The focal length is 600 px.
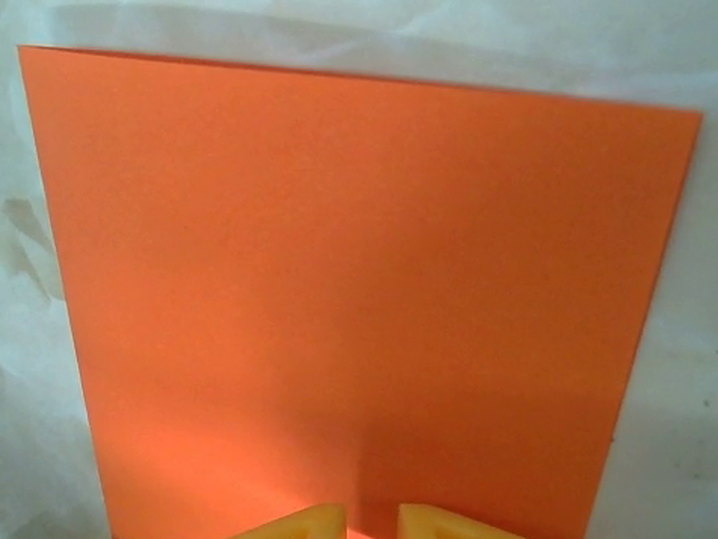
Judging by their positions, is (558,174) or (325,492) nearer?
(558,174)

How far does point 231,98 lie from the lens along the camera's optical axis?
0.274 feet

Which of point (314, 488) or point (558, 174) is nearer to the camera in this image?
point (558, 174)

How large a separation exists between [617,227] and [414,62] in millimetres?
30

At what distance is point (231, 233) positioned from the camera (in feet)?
0.297

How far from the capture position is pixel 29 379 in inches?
5.32

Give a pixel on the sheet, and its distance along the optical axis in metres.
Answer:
[356, 286], 0.082 metres

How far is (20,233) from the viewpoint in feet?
0.394

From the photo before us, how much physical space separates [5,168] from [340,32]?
0.079 meters

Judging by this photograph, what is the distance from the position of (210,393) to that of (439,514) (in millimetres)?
46

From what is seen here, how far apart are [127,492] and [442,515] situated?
80 mm

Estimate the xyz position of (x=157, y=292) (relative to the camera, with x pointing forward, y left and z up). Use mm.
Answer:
(103, 35, -4)

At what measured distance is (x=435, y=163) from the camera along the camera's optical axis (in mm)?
71

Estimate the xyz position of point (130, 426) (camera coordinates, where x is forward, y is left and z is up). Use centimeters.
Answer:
(12.0, 4.7, -3.2)

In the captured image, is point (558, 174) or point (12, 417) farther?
point (12, 417)

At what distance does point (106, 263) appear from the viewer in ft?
0.356

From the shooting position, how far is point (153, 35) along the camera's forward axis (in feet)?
0.293

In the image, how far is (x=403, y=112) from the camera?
71 mm
